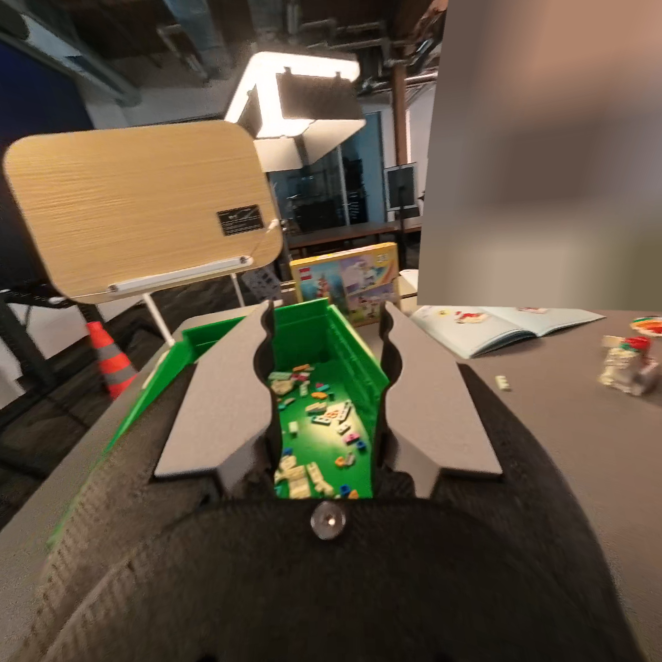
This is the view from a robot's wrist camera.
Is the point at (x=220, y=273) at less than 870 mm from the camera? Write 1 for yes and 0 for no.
1
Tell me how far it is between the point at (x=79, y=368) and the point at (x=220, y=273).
1402 mm
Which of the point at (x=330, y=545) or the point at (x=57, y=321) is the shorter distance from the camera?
the point at (x=330, y=545)
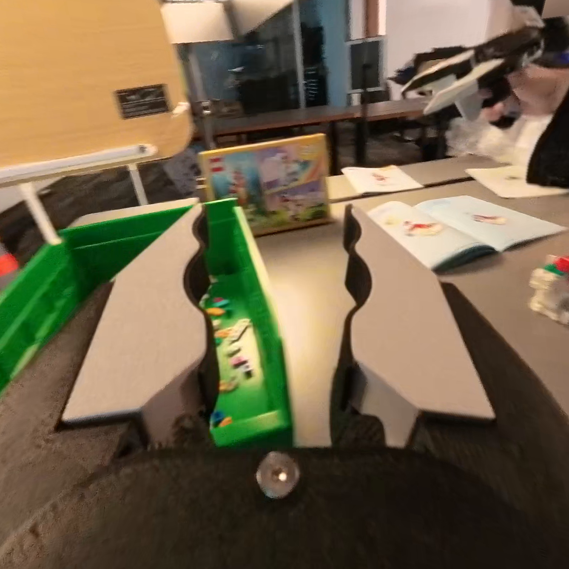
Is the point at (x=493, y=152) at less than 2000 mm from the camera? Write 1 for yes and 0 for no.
1
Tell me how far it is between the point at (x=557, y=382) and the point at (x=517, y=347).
40 mm
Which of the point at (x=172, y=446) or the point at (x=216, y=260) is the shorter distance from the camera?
the point at (x=172, y=446)
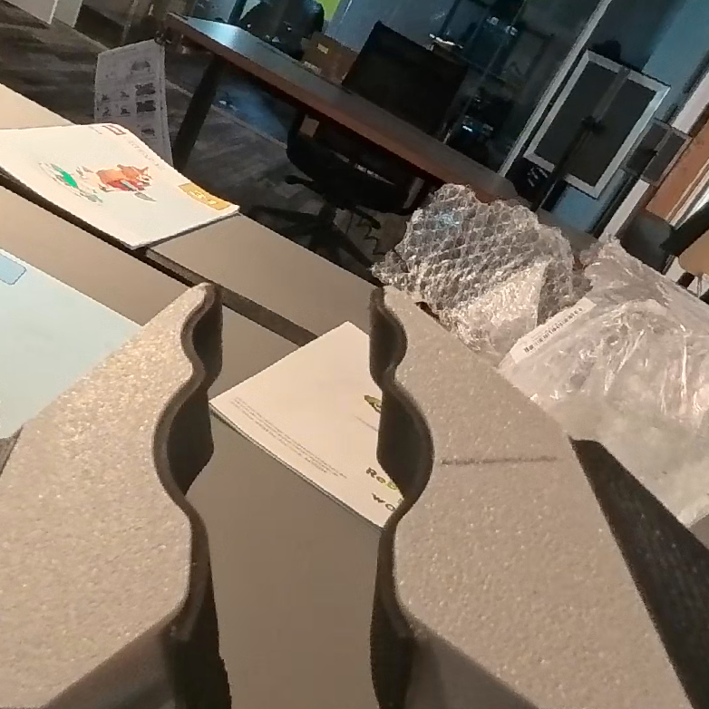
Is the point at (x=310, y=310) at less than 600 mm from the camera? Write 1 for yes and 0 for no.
1
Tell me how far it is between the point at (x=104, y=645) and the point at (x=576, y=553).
49 mm
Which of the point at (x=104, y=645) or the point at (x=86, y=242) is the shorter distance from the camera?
the point at (x=104, y=645)
